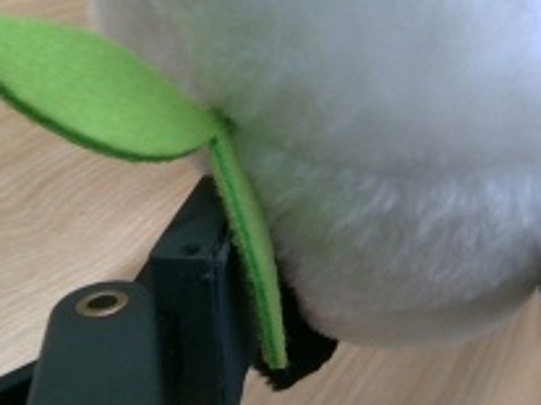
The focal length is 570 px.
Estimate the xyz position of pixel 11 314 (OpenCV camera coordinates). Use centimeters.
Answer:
(-7.4, 3.3, 17.7)

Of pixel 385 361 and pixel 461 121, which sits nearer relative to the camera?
pixel 461 121

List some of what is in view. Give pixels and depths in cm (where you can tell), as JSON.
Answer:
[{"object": "green felt leaf", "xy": [69, 87]}, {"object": "panda", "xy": [422, 87], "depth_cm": 6.3}]

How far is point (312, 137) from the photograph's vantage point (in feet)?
0.23

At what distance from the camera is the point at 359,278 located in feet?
0.26

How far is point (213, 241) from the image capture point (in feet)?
0.26

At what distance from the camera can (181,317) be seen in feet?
0.25

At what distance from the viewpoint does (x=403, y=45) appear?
6.2cm

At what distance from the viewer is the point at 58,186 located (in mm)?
209

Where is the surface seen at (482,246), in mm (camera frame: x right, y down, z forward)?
(29, 6, 74)

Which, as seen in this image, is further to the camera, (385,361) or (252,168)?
(385,361)

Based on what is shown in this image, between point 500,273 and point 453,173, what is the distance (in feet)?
0.07

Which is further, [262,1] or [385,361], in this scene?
[385,361]

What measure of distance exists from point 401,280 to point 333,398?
12.5cm

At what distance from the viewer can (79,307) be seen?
7.2 centimetres

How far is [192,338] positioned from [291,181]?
0.081 ft

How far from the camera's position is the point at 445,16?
0.196 ft
